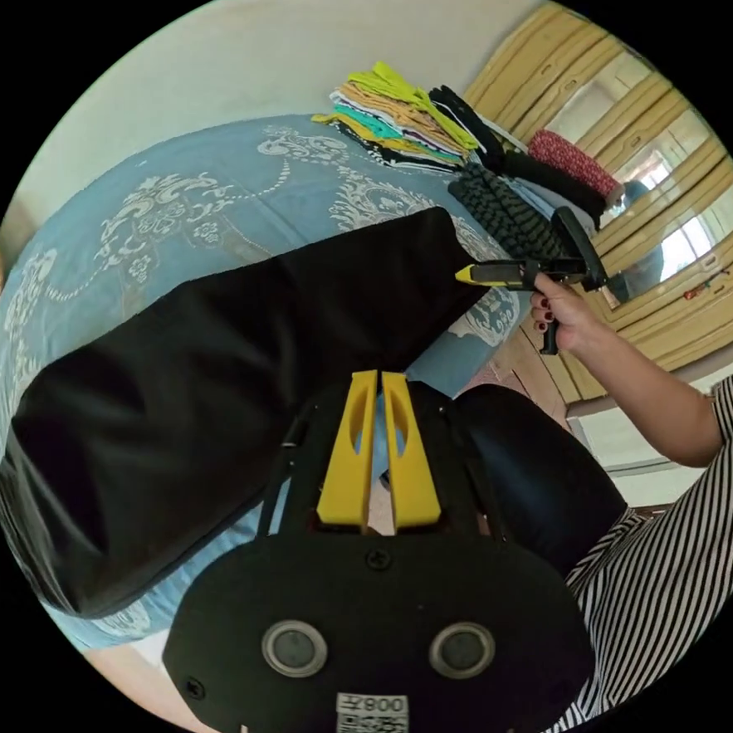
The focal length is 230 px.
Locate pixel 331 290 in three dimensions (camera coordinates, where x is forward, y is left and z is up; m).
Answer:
(0.337, 0.052, 0.111)

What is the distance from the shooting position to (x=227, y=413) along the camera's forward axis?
0.786ft

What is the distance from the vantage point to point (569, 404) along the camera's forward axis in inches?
60.62

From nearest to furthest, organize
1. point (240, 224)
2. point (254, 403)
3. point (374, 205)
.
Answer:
point (254, 403) → point (240, 224) → point (374, 205)

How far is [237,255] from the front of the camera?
0.335 metres

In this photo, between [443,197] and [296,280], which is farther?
[443,197]

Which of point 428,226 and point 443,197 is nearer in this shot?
point 428,226

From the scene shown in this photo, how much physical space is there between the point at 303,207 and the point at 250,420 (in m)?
0.423

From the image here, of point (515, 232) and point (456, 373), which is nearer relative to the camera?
point (456, 373)

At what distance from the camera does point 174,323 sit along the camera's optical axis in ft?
0.776

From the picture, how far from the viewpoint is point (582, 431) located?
1.437 meters

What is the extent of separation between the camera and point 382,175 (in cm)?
55.3

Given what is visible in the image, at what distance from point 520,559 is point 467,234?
0.708 meters

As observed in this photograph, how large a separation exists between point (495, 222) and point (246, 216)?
0.663 meters

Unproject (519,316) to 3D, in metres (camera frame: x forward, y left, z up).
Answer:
(0.508, -0.379, 0.131)

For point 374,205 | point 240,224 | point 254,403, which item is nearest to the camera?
point 254,403

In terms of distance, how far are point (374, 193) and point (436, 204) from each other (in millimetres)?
193

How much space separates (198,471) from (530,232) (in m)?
0.889

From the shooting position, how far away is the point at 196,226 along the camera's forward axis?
1.088ft

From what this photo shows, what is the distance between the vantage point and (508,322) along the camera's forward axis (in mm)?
477

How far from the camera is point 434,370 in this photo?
1.196ft

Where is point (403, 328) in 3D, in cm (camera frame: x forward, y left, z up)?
(35.6, -5.6, 5.9)

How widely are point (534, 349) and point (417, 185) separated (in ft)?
4.942
